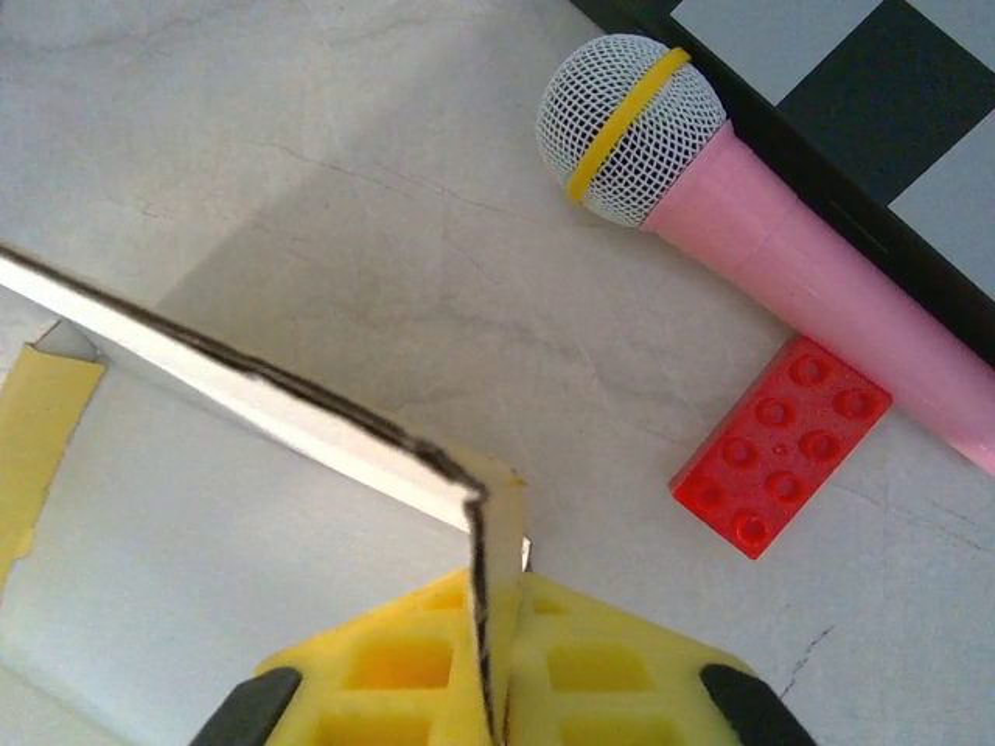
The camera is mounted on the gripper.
### Which way should I push the pink microphone to get it closer to the red brick at (785, 459): right or left, from the camera's view?
right

### Would choosing the pink microphone be an error if the request was for whichever of the pink microphone and the red brick at (785, 459) is further right in the image?
yes

### If this photo were flipped upside down, would the red brick at (785, 459) appear above the pink microphone?
yes

